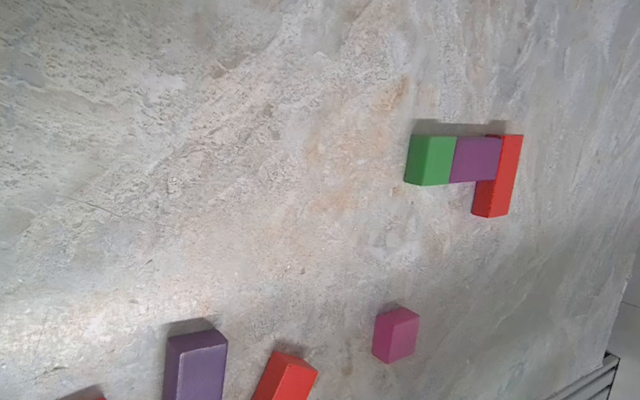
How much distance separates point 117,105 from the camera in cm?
16.1

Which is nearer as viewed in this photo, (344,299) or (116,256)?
(116,256)

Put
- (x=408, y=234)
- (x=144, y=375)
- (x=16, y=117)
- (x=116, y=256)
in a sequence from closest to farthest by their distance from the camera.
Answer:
(x=16, y=117), (x=116, y=256), (x=144, y=375), (x=408, y=234)

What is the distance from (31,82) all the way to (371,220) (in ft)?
0.689

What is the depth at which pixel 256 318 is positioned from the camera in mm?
238

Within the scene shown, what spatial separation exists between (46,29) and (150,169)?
6.5cm

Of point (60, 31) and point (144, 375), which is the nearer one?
point (60, 31)

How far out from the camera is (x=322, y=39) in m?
0.228

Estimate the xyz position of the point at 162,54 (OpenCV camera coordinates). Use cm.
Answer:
(-6.7, -5.8, 17.0)

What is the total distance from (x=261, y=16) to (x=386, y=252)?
17.3 cm

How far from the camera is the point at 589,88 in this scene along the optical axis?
1.497ft

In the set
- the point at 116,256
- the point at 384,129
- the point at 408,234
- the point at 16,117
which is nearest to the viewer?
the point at 16,117

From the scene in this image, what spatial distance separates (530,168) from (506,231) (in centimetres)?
5.5

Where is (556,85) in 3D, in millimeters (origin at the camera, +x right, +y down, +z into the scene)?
(192, -90, 411)

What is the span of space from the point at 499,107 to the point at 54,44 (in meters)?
0.317

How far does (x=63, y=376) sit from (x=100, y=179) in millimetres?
85

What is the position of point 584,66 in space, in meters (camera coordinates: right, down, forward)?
(0.227, -0.111, 0.438)

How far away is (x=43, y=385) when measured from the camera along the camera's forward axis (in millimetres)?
161

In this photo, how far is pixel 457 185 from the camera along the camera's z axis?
1.136ft

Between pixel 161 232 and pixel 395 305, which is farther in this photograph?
pixel 395 305

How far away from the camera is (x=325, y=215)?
0.845ft

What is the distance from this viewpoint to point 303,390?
0.256m

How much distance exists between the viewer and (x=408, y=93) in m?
0.285
